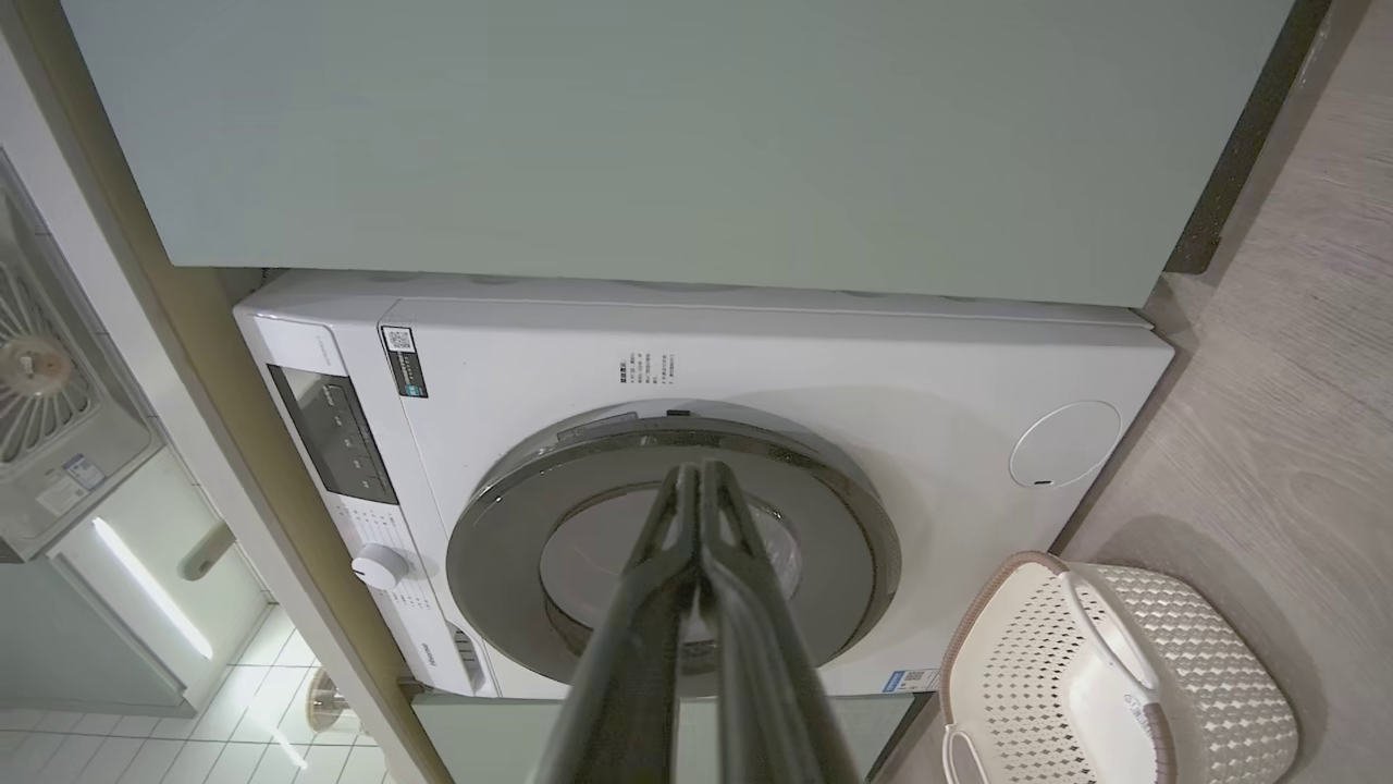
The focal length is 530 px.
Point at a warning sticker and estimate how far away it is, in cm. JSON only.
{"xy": [645, 368], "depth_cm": 44.2}
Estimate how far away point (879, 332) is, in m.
0.448
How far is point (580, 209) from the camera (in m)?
0.378
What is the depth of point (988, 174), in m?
0.381
